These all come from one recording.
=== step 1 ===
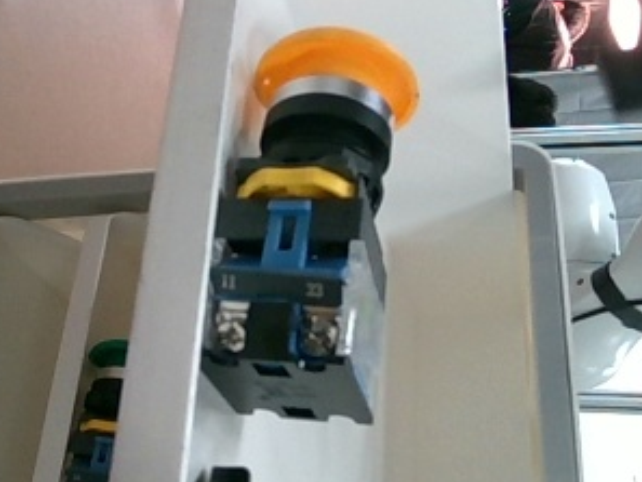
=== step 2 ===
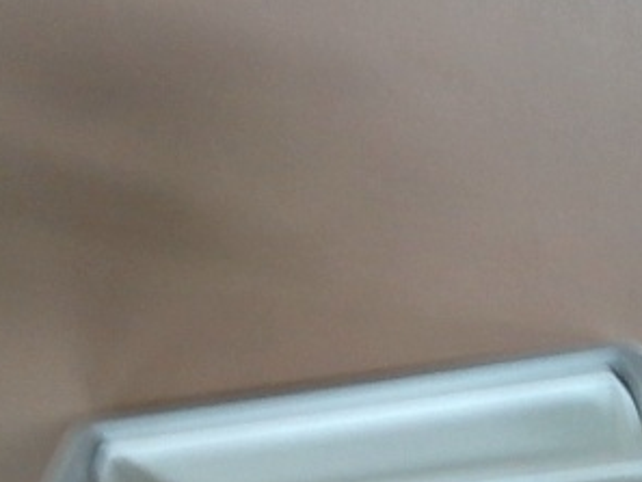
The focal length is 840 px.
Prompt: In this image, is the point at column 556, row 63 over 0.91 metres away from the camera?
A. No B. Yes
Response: A

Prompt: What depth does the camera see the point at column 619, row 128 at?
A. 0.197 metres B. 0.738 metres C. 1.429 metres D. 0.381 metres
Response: D

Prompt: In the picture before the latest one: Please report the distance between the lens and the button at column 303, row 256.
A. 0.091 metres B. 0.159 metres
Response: B

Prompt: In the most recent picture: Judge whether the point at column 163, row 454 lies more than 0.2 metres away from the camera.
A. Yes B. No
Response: A

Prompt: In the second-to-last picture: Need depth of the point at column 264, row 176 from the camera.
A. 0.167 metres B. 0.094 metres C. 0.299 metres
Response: A

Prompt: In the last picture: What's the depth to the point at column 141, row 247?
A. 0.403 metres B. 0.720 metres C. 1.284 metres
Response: A

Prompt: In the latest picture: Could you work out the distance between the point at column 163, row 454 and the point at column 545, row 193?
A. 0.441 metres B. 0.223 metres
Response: B

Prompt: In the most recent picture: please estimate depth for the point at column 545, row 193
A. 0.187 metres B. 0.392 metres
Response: B

